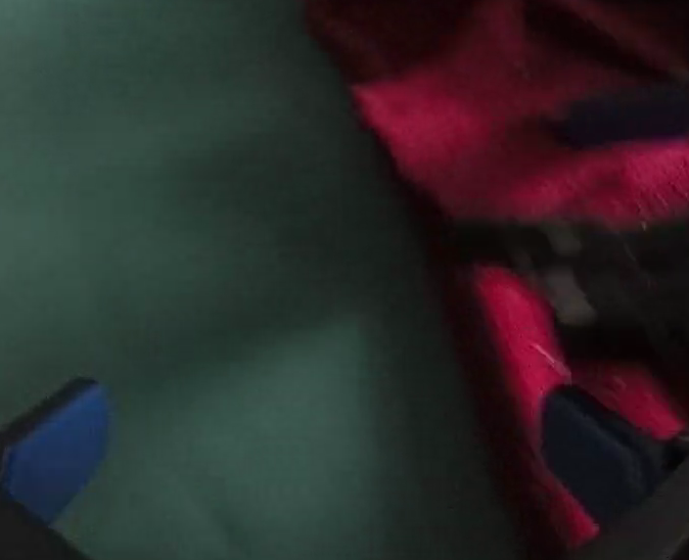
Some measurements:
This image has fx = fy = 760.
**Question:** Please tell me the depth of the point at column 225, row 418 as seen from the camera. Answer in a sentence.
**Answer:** The depth at the point at column 225, row 418 is 201 millimetres.

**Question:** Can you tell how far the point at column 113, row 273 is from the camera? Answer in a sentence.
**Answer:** By my estimate, the point at column 113, row 273 is 220 millimetres from the camera.

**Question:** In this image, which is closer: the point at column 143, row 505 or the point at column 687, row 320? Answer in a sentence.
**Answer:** Of the point at column 143, row 505 and the point at column 687, row 320, nearest the camera position is the point at column 687, row 320.

